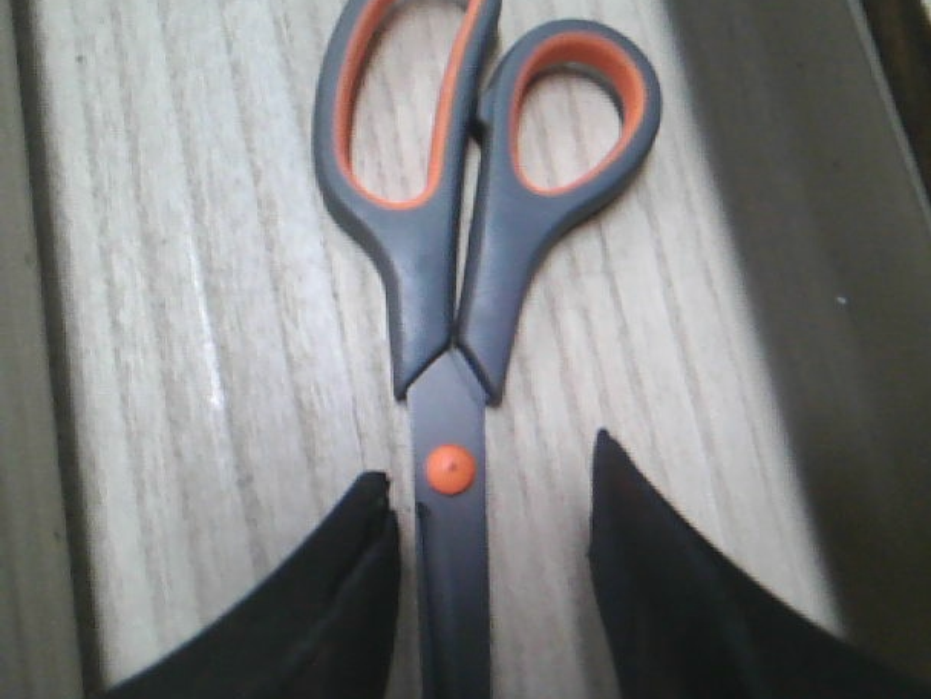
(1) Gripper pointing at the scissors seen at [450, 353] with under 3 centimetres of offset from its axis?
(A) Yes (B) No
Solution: (A) Yes
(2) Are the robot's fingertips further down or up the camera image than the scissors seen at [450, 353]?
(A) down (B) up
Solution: (A) down
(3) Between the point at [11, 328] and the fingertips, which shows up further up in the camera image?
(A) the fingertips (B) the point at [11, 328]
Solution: (B) the point at [11, 328]
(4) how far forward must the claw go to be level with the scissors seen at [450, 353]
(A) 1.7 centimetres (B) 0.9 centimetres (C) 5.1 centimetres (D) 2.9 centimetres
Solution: (C) 5.1 centimetres
